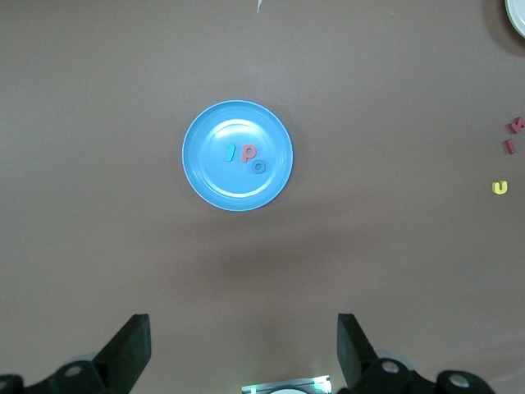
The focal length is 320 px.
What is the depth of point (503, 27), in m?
0.548
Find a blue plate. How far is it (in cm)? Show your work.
Position in the image: (238, 152)
Edge pixels: (182, 155), (292, 155)
Apparent size = 292 - 182 = 110 px
Real size ≈ 19.6 cm
Distance = focal length × real size / apparent size = 320 × 19.6 / 110 = 57.0 cm
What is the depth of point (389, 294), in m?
0.646
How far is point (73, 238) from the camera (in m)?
0.620
